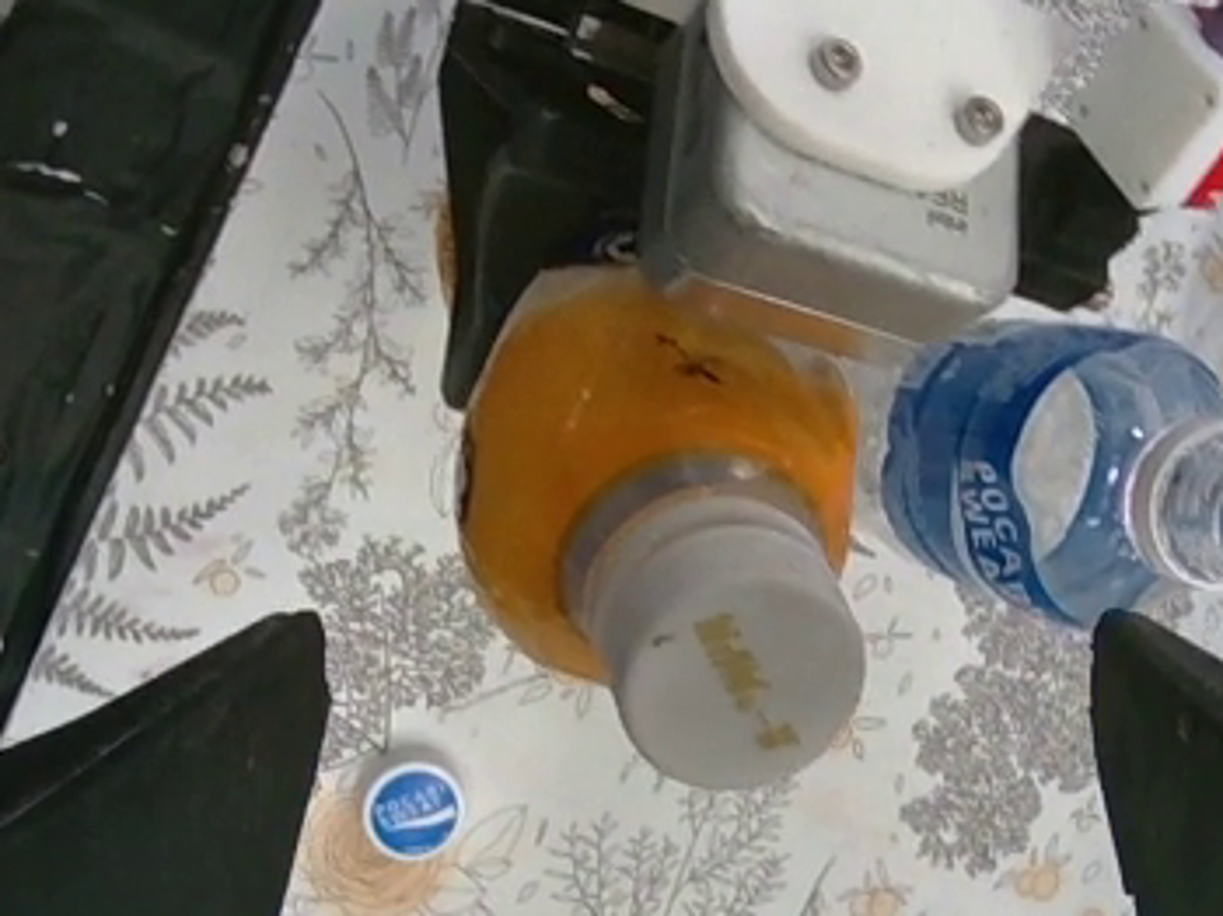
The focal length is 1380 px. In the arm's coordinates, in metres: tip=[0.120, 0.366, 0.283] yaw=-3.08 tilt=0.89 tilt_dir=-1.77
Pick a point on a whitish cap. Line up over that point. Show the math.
Whitish cap: pixel (725, 659)
Where the gripper would land: (691, 639)
Offset right in the picture ≈ 0.004 m
Offset up in the picture ≈ -0.003 m
Picture right, in the arm's axes = (cos(yaw), sin(yaw)) = (cos(-3.08), sin(-3.08)) = (-0.998, -0.062)
Picture up, in the arm's axes = (-sin(yaw), cos(yaw)) = (0.062, -0.998)
Move = offset right · picture right + offset up · picture up = 0.004 · (-0.998, -0.062) + (-0.003) · (0.062, -0.998) = (-0.004, 0.003) m
New position = tip + move = (0.120, 0.366) + (-0.004, 0.003) = (0.116, 0.369) m
Distance to move = √((-0.004)² + 0.003²) = 0.005 m
Already lined up (within 0.02 m)? 0.005 < 0.02, so yes
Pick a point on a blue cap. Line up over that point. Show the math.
Blue cap: pixel (410, 809)
Where the gripper would land: (691, 639)
Offset right in the picture ≈ -0.012 m
Offset up in the picture ≈ -0.082 m
Picture right, in the arm's axes = (cos(yaw), sin(yaw)) = (cos(-3.08), sin(-3.08)) = (-0.998, -0.062)
Picture up, in the arm's axes = (-sin(yaw), cos(yaw)) = (0.062, -0.998)
Move = offset right · picture right + offset up · picture up = -0.012 · (-0.998, -0.062) + (-0.082) · (0.062, -0.998) = (0.007, 0.083) m
New position = tip + move = (0.120, 0.366) + (0.007, 0.083) = (0.127, 0.449) m
Distance to move = √(0.007² + 0.083²) = 0.083 m
Already lined up (within 0.02 m)? 0.083 ≥ 0.02, so no
